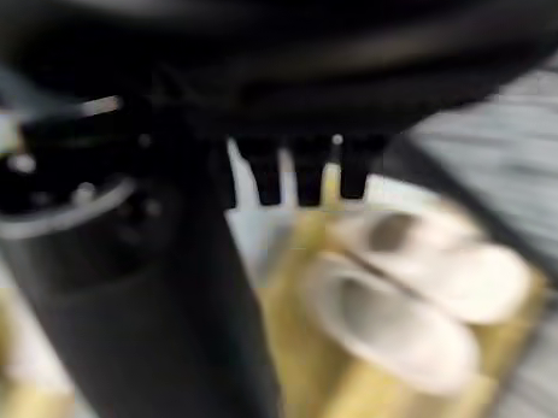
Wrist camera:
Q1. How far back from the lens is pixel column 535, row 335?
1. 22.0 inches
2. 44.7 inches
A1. 1. 22.0 inches

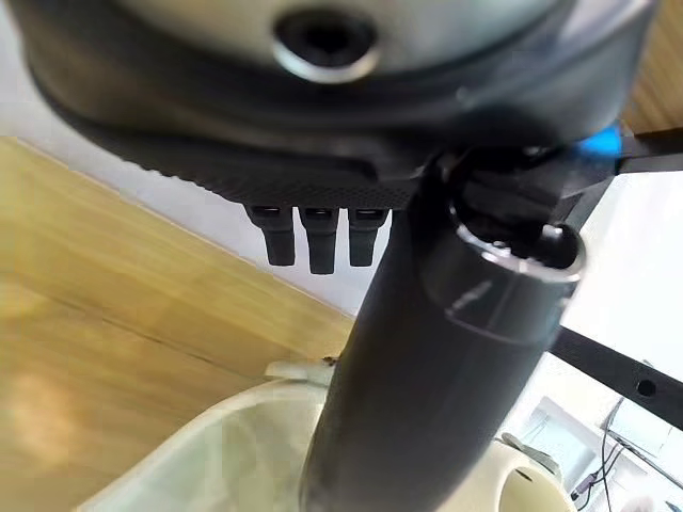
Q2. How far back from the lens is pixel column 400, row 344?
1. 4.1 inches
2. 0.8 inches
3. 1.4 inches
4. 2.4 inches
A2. 4. 2.4 inches

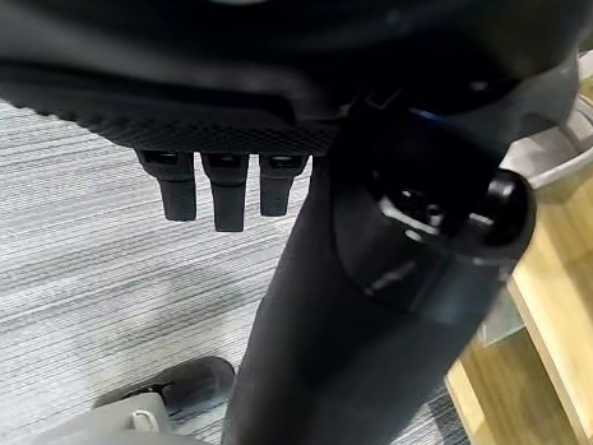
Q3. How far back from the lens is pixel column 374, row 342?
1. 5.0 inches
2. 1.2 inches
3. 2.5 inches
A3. 3. 2.5 inches

